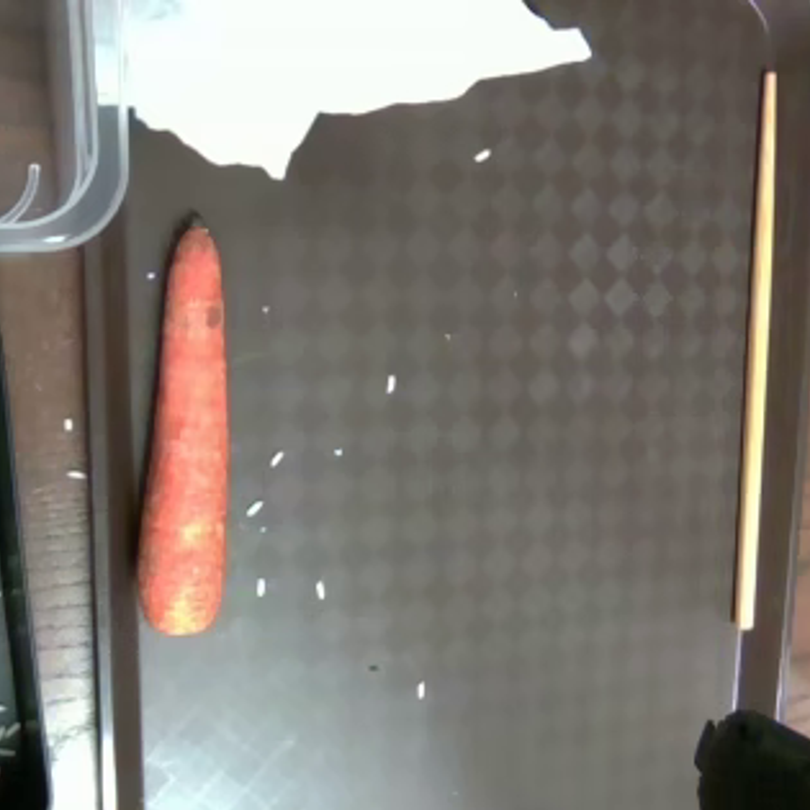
Input: Let me know the depth of the carrot. Report lengths in inches. Tell me briefly.
Output: Roughly 11in.
Input: With the gripper opened to 0.4in, will the carrot fit between the fingers? Write 1 for yes and 0 for no.
Output: 0
Input: How long is the carrot physically (inches)? Answer in a sentence.
Output: I make the carrot about 6in.
